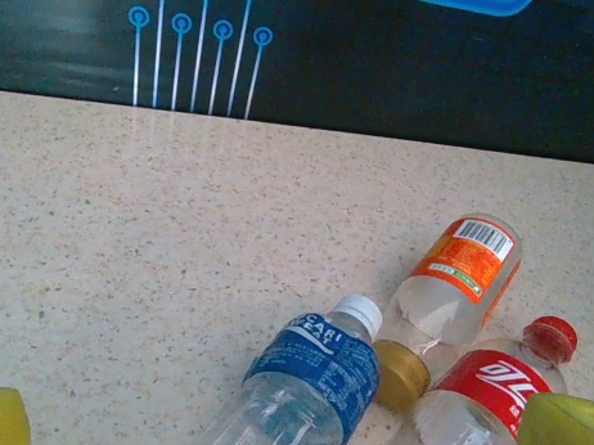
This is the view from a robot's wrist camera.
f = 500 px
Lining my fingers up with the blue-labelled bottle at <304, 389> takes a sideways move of 15 mm to the right.
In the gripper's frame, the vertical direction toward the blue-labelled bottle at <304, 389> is down.
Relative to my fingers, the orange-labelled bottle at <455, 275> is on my right.
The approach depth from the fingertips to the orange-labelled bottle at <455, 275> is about 206 mm.
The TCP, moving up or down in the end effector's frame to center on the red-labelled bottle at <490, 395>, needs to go 116 mm down.
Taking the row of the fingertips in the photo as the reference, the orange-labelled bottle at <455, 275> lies above it.
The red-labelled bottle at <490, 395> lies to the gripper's right.
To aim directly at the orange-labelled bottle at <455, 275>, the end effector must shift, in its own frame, down.
